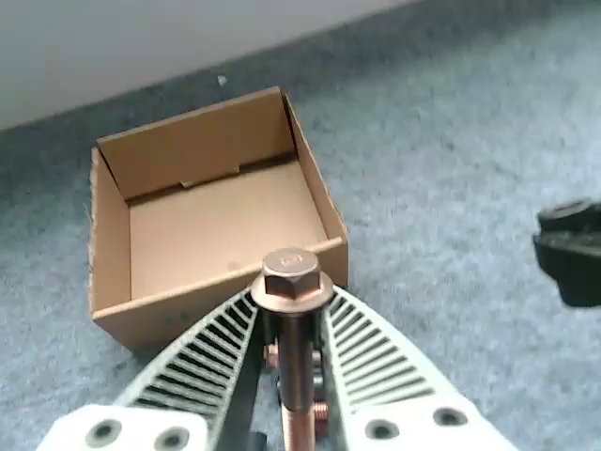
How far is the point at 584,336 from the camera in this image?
250 mm

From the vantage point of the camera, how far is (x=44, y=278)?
12.68 inches

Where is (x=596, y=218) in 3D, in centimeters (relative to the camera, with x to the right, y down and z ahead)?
(10.1, -0.2, 14.5)

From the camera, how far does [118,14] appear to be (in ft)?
1.28

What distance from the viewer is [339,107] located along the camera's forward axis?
39.3 centimetres

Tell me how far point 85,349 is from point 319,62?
0.33m

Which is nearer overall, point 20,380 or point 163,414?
point 163,414

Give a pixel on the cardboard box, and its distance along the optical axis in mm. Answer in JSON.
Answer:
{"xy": [114, 236], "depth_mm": 302}

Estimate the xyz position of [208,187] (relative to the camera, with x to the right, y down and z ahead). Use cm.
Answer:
(-7.6, -3.1, 35.2)

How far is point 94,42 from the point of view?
1.324 feet

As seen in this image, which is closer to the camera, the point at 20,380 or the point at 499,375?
the point at 499,375

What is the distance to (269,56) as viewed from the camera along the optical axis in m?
0.45

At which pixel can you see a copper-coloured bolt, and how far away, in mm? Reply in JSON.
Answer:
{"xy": [292, 276], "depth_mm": 112}

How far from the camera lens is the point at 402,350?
94mm

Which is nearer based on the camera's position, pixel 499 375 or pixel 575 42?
pixel 499 375

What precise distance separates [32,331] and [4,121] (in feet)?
0.83

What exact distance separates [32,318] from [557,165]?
15.86 inches

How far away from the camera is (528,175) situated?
0.32m

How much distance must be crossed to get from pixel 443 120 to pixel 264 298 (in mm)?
305
